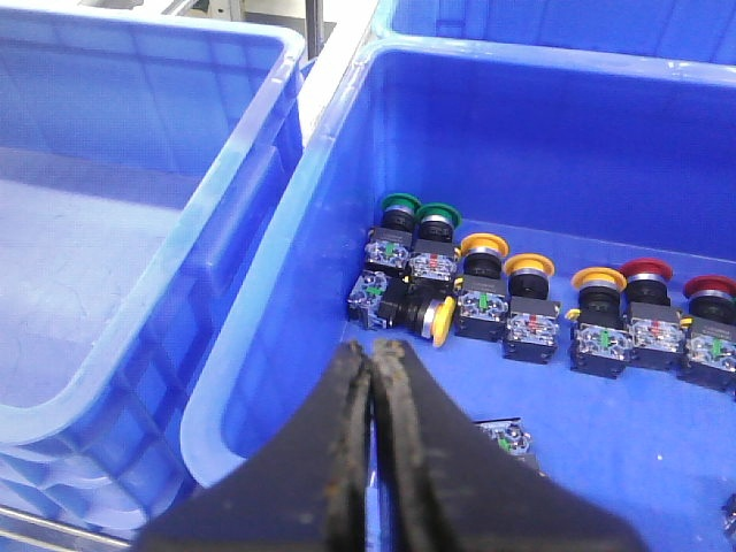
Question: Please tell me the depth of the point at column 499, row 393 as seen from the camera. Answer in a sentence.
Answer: From the viewpoint of this photo, the point at column 499, row 393 is 40.0 centimeters away.

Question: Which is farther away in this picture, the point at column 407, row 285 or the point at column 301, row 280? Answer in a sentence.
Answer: Of the point at column 407, row 285 and the point at column 301, row 280, the more remote from the camera is the point at column 407, row 285.

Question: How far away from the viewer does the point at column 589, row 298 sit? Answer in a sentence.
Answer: The range from the camera to the point at column 589, row 298 is 41.9 centimeters.

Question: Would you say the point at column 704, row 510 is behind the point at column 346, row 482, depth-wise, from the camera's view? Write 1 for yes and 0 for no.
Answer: 1

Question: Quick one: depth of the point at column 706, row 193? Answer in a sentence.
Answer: From the lens, the point at column 706, row 193 is about 42.6 centimeters away.

